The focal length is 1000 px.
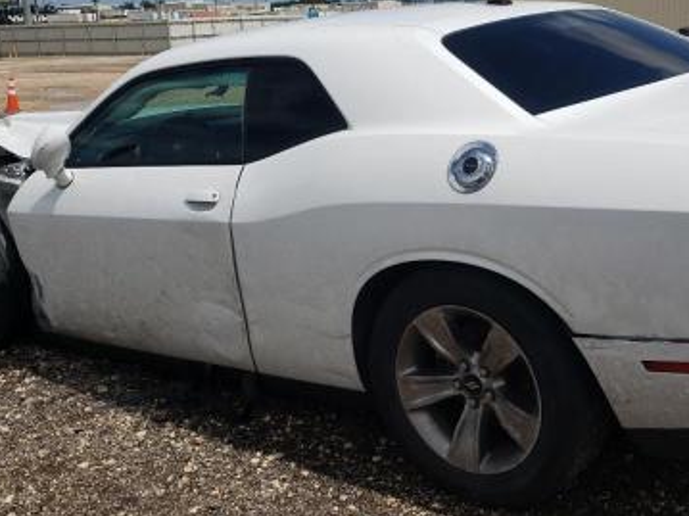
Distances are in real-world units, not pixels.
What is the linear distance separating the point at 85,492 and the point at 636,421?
195 cm

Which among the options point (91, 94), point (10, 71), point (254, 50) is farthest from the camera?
point (10, 71)

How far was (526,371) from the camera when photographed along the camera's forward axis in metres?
2.99

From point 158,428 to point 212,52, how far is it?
150cm

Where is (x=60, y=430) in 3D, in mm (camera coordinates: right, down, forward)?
(-1135, 692, 4131)

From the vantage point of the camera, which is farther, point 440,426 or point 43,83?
point 43,83

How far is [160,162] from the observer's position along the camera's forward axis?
3978 millimetres

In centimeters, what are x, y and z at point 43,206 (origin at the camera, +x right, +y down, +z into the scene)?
(-128, -22, 437)

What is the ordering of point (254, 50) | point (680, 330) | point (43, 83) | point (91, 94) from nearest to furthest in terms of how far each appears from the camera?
1. point (680, 330)
2. point (254, 50)
3. point (91, 94)
4. point (43, 83)

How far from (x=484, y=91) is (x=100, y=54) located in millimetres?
47635

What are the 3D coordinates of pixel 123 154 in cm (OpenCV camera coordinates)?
(-90, -42, 415)

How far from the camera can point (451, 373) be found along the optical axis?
3.14m

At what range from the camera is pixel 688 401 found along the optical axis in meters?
2.66

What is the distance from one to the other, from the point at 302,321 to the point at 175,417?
3.34 ft

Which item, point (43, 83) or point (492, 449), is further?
point (43, 83)

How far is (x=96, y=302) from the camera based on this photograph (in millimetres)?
4255

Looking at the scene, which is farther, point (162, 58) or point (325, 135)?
point (162, 58)

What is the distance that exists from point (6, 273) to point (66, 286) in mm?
552

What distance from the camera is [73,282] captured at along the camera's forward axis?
4.33 meters

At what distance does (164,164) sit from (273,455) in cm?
120

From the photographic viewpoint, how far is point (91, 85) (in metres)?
26.5

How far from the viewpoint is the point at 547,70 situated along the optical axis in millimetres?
3293

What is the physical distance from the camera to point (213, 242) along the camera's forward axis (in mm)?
3618
